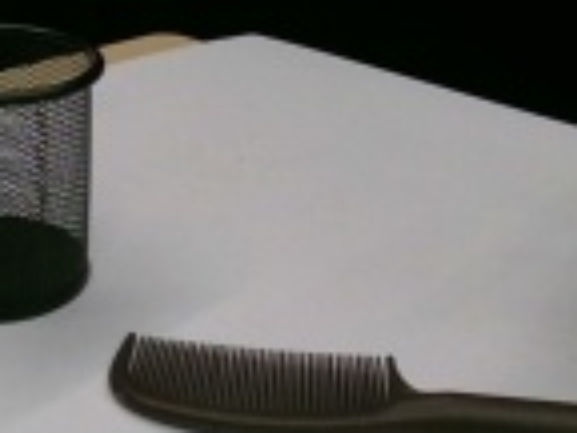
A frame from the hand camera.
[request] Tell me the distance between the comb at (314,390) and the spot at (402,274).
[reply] approximately 11.3 cm
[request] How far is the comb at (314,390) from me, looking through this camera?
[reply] approximately 32.2 cm
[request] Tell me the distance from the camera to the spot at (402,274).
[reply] approximately 42.0 cm
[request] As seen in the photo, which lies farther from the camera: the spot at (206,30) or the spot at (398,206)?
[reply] the spot at (206,30)
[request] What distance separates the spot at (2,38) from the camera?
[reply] approximately 36.4 cm
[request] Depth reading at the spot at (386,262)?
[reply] approximately 42.9 cm
